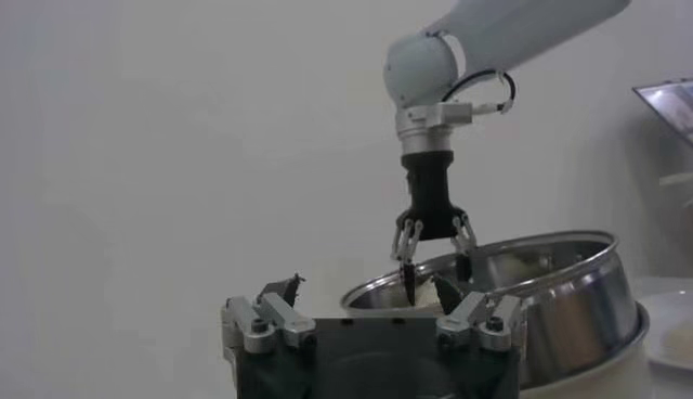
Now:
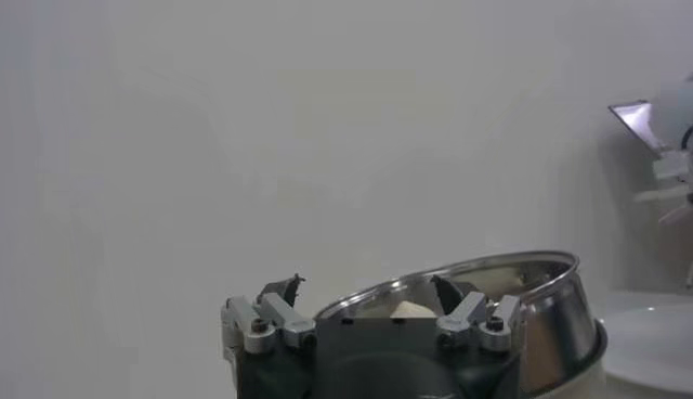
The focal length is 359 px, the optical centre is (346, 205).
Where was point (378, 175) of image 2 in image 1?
[396, 160]
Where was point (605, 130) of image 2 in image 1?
[628, 116]
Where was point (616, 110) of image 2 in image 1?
[640, 91]
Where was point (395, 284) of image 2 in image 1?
[421, 267]
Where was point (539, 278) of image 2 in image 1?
[570, 259]
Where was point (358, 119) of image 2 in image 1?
[376, 104]
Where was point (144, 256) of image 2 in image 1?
[165, 242]
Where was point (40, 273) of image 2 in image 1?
[66, 259]
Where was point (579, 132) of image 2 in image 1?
[601, 115]
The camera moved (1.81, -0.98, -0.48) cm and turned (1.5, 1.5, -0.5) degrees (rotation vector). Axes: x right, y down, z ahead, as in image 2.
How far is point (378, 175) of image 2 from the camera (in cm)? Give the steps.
Same point in image 1: (396, 160)
Lens distortion: small
Corrected for the turn = (396, 160) rotated by (-1.5, -1.5, 0.5) degrees = (387, 170)
Shift in x = 387 - 378 = 9 px, too small to triangulate
Estimated depth ~ 77.9 cm
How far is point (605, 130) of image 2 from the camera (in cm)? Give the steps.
Same point in image 1: (628, 116)
Lens distortion: small
Corrected for the turn = (628, 116) rotated by (-1.5, -1.5, 0.5) degrees = (612, 130)
Shift in x = 612 - 605 = 7 px, too small to triangulate
Estimated depth ~ 101.0 cm
